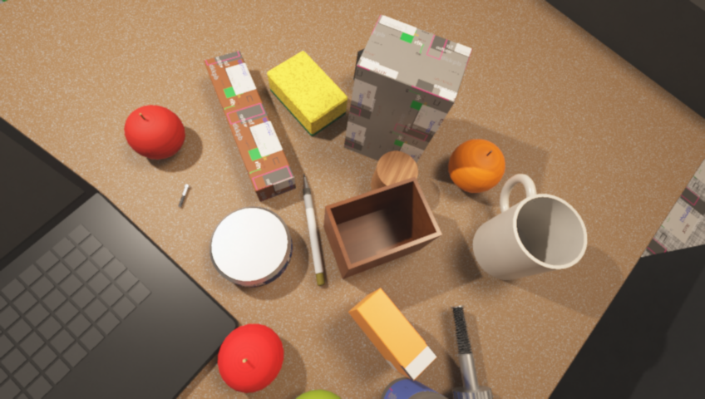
> In this picture, how far from the camera is the surface at (258, 164)?
A. 15.8 inches B. 27.5 inches C. 83.1 inches D. 47.8 inches
A. 15.8 inches
> Let me know the depth of the pen located at (313, 233).
A. 28.0 inches B. 16.2 inches
B. 16.2 inches
> please estimate depth for the box located at (402, 90)
A. 12.7 inches B. 28.2 inches C. 18.9 inches
A. 12.7 inches
> How far back from the lens is the bolt located at (466, 362)?
A. 28.5 inches B. 14.4 inches
B. 14.4 inches
